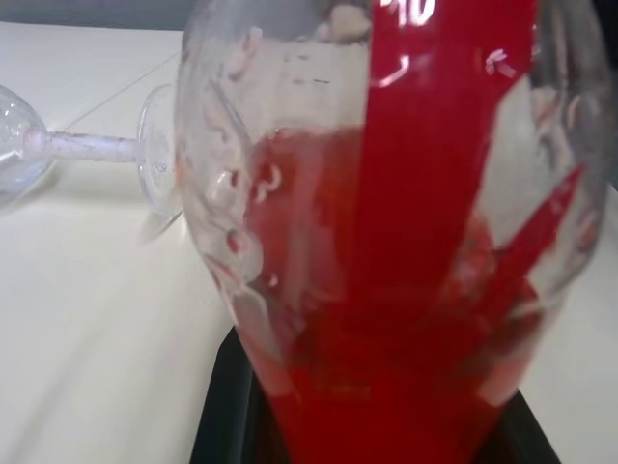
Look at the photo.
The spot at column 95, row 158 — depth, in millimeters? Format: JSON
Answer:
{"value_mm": 201}
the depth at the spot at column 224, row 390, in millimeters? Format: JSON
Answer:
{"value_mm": 66}
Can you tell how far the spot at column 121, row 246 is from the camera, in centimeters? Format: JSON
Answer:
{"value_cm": 20.4}
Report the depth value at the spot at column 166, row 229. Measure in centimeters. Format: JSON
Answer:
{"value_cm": 21.1}
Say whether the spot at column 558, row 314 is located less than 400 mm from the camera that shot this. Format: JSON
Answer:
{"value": true}
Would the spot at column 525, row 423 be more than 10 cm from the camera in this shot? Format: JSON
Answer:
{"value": false}
